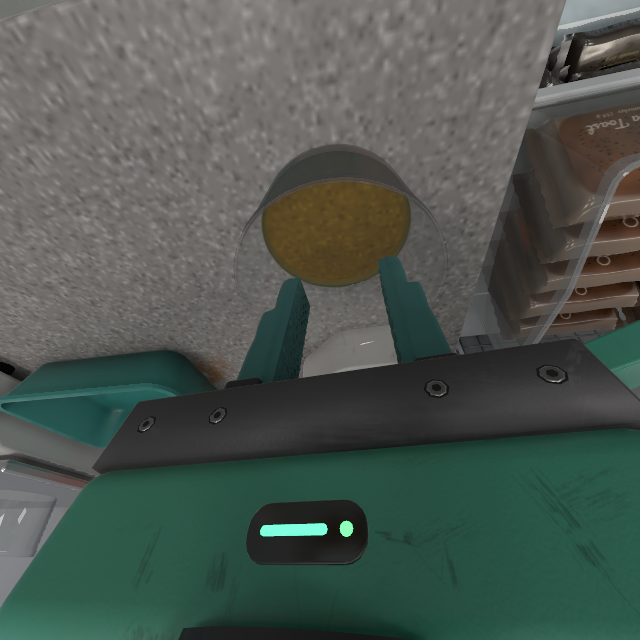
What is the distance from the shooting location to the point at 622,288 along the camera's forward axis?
36.7cm

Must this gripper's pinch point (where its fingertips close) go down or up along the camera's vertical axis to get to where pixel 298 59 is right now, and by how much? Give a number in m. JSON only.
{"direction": "up", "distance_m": 0.103}

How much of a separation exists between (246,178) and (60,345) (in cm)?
29.5

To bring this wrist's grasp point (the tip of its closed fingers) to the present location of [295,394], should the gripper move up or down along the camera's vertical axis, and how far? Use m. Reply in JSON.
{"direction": "down", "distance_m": 0.037}

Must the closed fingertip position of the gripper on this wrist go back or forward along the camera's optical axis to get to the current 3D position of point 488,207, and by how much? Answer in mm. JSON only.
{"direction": "forward", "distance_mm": 34}

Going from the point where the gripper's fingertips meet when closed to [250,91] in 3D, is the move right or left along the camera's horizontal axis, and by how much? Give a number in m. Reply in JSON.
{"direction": "left", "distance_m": 0.047}

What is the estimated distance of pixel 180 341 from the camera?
29.8 centimetres

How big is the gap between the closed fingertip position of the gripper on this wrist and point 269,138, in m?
0.091

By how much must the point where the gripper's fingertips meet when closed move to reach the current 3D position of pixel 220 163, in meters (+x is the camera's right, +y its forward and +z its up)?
(-0.071, 0.015, 0.073)

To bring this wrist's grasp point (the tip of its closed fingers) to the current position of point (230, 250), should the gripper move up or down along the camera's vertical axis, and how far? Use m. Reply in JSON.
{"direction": "up", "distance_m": 0.033}

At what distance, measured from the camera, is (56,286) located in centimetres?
24.0

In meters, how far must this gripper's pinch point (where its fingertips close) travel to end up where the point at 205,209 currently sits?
0.110

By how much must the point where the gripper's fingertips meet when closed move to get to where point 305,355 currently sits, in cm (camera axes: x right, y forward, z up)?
(-2.8, 16.6, -6.0)

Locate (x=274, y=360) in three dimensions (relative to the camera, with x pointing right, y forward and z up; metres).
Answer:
(-0.016, 0.099, -0.014)

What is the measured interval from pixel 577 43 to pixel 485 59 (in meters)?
0.580

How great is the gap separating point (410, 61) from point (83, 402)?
496 mm

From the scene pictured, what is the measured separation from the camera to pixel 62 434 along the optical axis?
1.168 feet

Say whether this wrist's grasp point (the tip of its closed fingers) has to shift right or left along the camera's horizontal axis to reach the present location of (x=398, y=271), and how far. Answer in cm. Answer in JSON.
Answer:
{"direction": "right", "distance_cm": 2.3}

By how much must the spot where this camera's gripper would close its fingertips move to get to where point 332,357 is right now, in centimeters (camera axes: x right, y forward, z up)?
(0.0, 12.0, -5.6)

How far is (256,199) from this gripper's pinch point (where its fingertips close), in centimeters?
8.5
